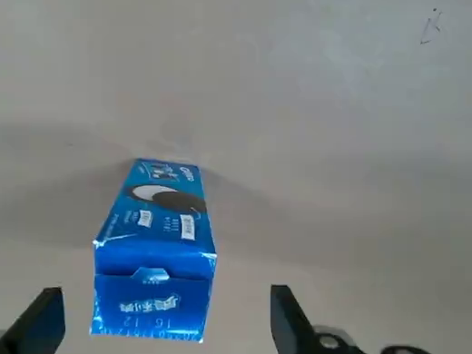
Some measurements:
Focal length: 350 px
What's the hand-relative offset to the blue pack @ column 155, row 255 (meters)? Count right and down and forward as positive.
(-0.008, -0.009, +0.016)
